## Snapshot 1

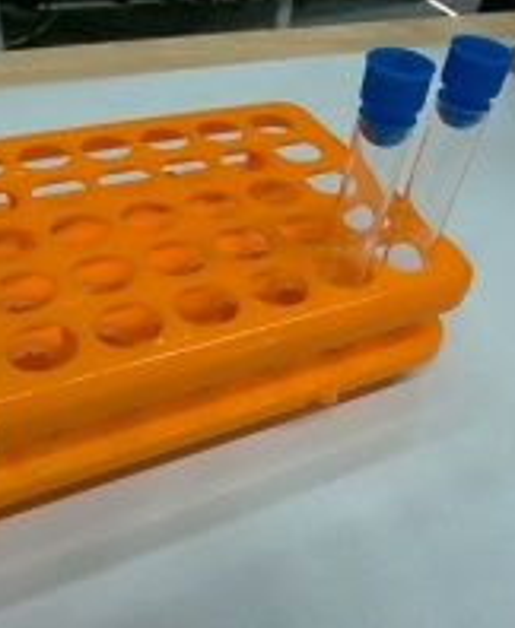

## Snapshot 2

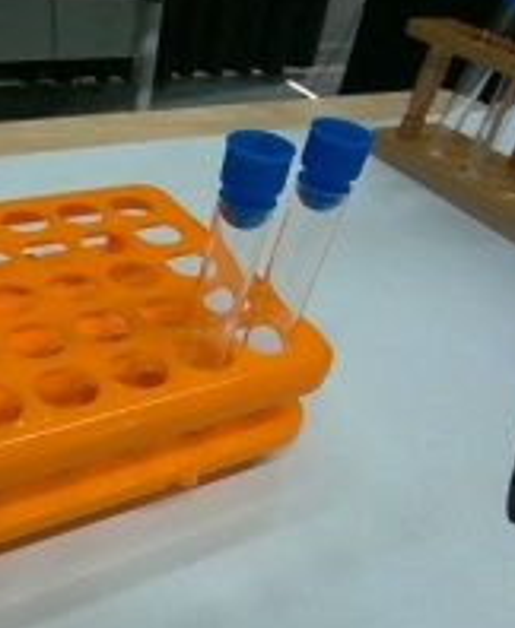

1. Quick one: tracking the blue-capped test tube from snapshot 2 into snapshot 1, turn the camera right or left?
right
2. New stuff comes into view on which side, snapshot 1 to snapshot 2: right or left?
right
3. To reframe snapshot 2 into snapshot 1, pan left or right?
left
